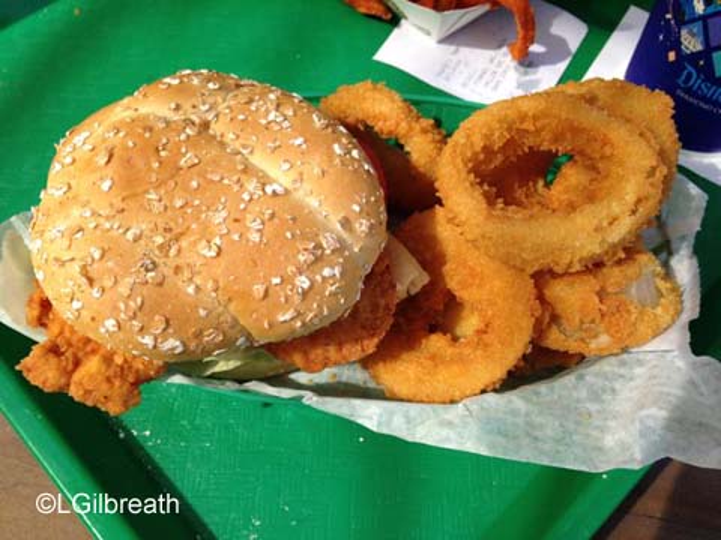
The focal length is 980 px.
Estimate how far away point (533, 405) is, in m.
0.34
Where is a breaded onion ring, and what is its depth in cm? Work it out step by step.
Pixel: (585, 183)
Edges: (440, 174), (660, 189)
Size in pixels = √((660 − 440)² + (189 − 174)²) = 221 px
True size ≈ 7.8 cm
Depth = focal length × true size ÷ size in pixels = 980 × 7.8 ÷ 221 = 34.6 cm
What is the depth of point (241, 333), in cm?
31.4
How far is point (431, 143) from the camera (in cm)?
38.9
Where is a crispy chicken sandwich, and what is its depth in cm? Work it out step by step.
Pixel: (206, 239)
Edges: (38, 278), (383, 200)
Size in pixels = √((383 − 38)² + (278 − 200)²) = 354 px
True size ≈ 11.1 cm
Depth = focal length × true size ÷ size in pixels = 980 × 11.1 ÷ 354 = 30.7 cm
